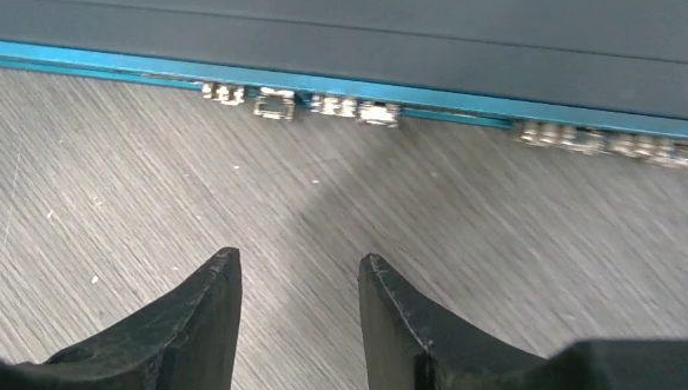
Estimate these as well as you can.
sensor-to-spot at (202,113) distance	20.5 centimetres.
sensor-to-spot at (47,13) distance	16.5 centimetres.
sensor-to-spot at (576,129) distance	16.6 centimetres.
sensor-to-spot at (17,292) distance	21.1 centimetres.
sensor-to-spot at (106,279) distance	20.8 centimetres.
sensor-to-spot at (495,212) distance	19.7 centimetres.
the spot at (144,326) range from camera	8.6 centimetres.
